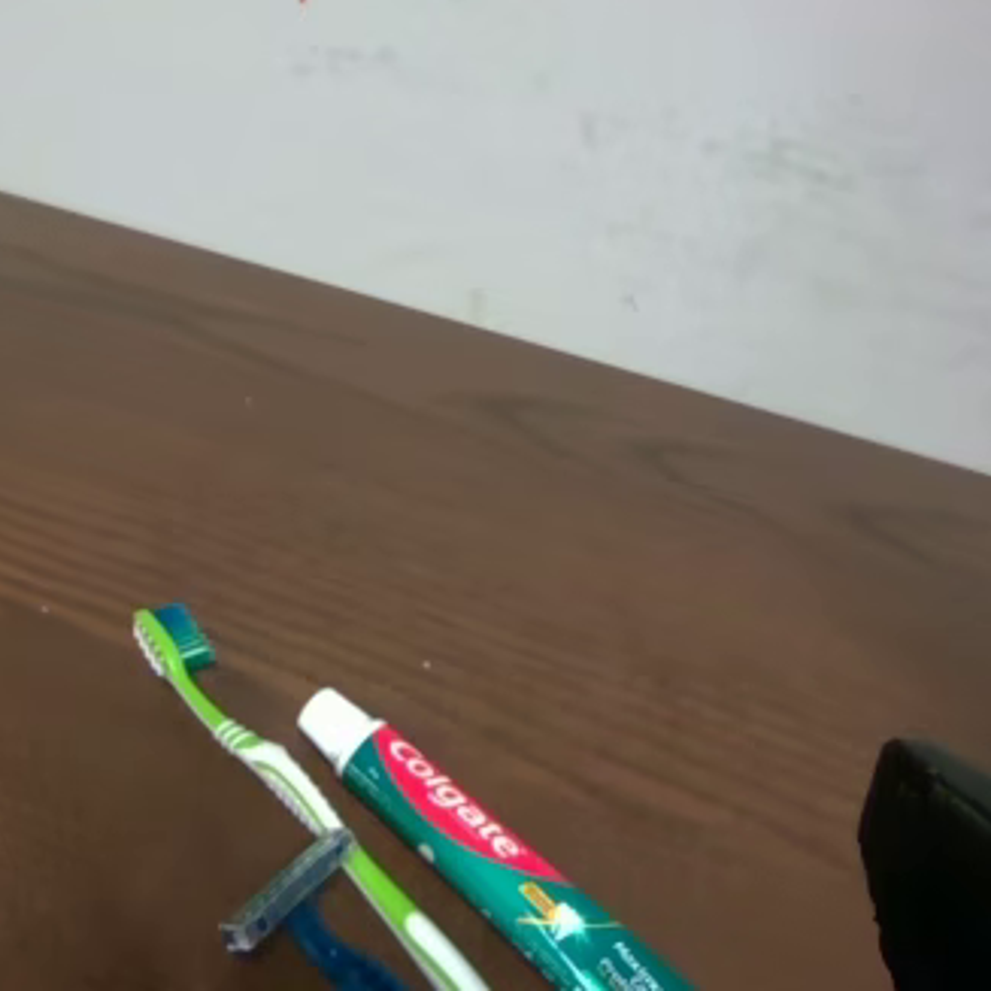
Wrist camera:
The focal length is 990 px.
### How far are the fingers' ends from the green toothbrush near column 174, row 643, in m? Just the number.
0.243

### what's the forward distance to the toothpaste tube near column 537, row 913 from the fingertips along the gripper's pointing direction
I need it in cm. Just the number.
10.9

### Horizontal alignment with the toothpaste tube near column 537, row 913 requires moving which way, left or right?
right

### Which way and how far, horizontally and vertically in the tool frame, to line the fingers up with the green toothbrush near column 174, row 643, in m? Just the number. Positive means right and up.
[-0.066, -0.130]

